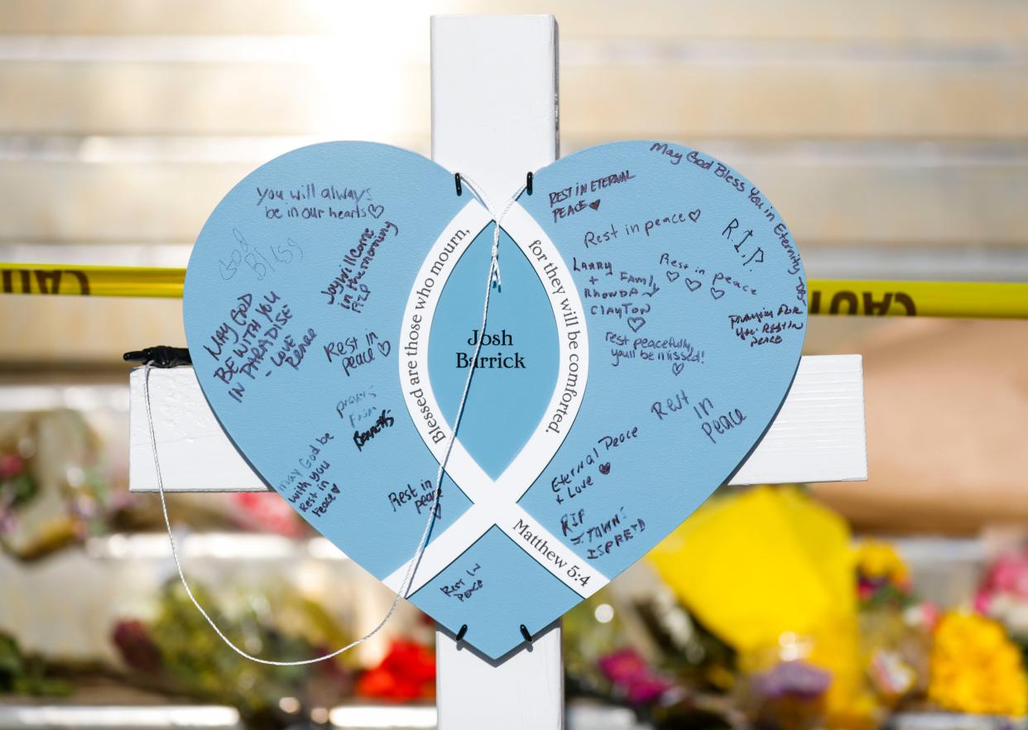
1. What's the range from the camera to the pink flower at (633, 677)? Answer in cm. No need to be exact.
I'd estimate 124 cm.
